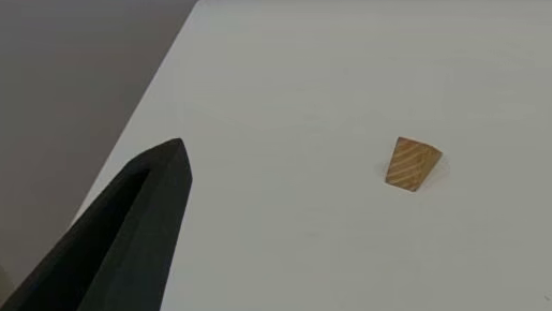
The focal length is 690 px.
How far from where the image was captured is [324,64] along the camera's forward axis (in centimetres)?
62.9

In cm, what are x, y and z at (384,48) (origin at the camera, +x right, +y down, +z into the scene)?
(10.2, -9.8, 63.7)

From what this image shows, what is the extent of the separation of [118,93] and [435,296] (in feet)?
1.906

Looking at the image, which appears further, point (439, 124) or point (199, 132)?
point (199, 132)

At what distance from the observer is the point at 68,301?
0.298ft

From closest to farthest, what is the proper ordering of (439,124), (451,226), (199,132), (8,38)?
1. (451,226)
2. (439,124)
3. (199,132)
4. (8,38)

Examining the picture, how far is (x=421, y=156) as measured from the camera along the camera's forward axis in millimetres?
488

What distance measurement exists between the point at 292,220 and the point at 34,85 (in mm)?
534

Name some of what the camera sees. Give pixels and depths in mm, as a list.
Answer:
- wedge (414, 163): 481 mm

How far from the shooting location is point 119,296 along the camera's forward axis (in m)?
0.088

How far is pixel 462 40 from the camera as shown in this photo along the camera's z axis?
635 mm

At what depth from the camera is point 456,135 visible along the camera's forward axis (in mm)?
522

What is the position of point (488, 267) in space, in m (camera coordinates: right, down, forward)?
(0.132, 0.070, 0.412)

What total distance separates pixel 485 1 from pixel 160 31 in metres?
0.364

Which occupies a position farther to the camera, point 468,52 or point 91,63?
point 91,63

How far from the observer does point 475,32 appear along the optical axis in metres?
0.643

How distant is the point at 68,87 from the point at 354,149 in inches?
19.06

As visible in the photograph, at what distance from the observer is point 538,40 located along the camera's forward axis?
2.029 feet
